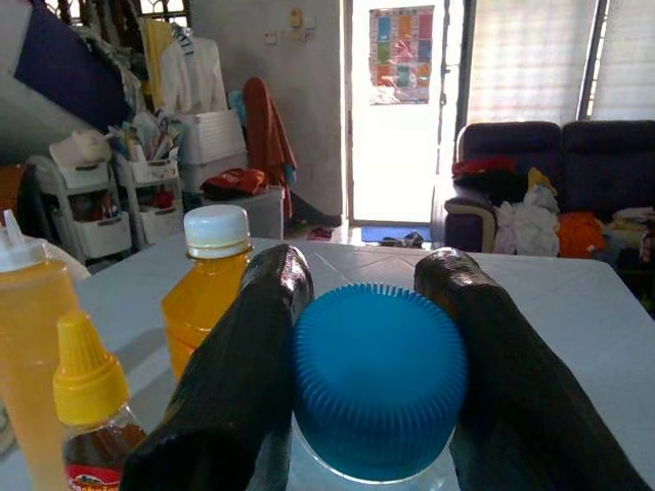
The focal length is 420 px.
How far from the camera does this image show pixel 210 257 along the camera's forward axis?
0.18 metres

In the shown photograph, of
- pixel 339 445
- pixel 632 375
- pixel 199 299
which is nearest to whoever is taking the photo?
pixel 339 445

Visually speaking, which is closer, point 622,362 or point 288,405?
point 288,405

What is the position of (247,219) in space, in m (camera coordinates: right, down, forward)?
(-0.037, -0.009, 0.193)

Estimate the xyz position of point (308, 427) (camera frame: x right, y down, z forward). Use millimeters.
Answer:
(-3, 29, 64)

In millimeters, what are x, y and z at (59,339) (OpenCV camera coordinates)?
(-120, 45, 185)

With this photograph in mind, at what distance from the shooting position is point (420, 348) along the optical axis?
0.07 metres

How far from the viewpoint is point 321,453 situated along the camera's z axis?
6.7 centimetres

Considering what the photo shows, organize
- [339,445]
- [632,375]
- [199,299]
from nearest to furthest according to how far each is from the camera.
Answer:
1. [339,445]
2. [199,299]
3. [632,375]

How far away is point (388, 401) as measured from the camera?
61 millimetres

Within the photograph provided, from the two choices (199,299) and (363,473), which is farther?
(199,299)

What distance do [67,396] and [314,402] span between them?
0.17 meters

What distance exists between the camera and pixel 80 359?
18.6cm

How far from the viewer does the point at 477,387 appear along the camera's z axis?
0.06 m

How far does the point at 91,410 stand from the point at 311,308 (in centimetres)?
17.0

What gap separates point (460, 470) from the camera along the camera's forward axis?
0.07 m

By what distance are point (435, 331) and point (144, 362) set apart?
41.3 cm

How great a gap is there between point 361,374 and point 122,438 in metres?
0.19

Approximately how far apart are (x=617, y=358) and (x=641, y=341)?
53mm

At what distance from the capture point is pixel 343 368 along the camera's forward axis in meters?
0.06

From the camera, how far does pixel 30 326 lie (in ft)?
0.79

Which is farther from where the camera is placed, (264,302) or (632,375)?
(632,375)
